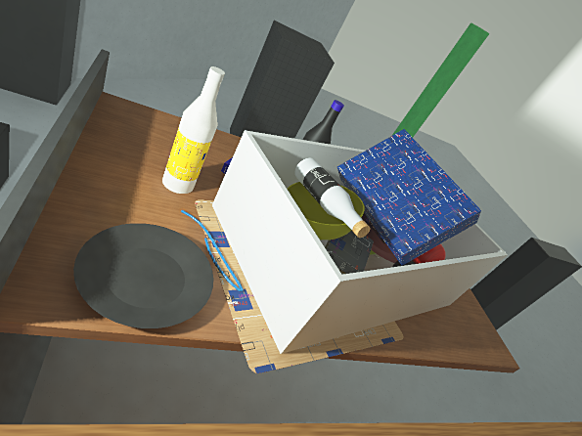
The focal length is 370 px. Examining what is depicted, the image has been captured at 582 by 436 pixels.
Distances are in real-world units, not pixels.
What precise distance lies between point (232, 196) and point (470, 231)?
0.644m

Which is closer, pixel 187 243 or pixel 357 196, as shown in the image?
pixel 187 243

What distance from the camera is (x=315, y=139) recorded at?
989mm

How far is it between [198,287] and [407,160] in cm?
54.5

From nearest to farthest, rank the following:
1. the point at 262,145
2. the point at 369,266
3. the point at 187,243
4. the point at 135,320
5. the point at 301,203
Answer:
the point at 135,320
the point at 187,243
the point at 262,145
the point at 301,203
the point at 369,266

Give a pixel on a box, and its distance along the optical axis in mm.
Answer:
[408, 196], 819 mm

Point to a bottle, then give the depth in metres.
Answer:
(330, 195), 0.761 metres

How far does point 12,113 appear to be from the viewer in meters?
2.189

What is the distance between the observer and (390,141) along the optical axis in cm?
90.1

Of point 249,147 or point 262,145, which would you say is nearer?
point 249,147

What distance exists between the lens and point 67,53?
93.00 inches

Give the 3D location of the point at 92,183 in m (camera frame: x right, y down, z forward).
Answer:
(-0.421, -0.074, 0.792)

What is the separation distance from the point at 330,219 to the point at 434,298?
33.0cm

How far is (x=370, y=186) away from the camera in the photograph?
0.858m

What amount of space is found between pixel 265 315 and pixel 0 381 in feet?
1.689

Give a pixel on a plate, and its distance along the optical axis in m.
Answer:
(143, 276), 0.677 m

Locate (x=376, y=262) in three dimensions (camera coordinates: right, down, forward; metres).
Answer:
(0.240, 0.125, 1.042)

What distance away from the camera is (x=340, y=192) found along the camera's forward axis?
76.0 cm

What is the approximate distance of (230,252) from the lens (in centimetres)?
82.2

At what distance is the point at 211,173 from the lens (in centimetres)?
100.9
